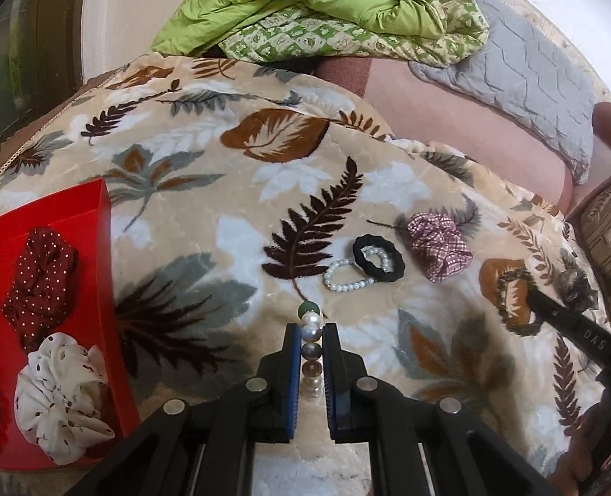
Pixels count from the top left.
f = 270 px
Q1. Let me know the depth of the spot at [121, 320].
A1. 15.5 centimetres.

Q2. the camera and the pink checked scrunchie at [438, 241] less than 19 centimetres apart?
A2. No.

Q3. How far do you reckon the pink checked scrunchie at [438, 241] is from the pink sheet at [445, 117]?
A3. 35.9 centimetres.

Q4. Which is at a greater distance from the camera, the leaf-patterned blanket at [209, 178] or the pink sheet at [445, 117]?
A4. The pink sheet.

Q5. Which of the spot at [142, 389] and the spot at [402, 269] is the camera farther from?
A5. The spot at [402, 269].

Q6. What is the distance between the camera and the spot at [353, 154]?
A6. 35.6 centimetres.

Q7. depth of the spot at [515, 241]
A7. 36.1 centimetres.

Q8. Distance from the spot at [381, 77] to the leaf-patterned blanket at [209, 178]?
A8. 38.9 centimetres.

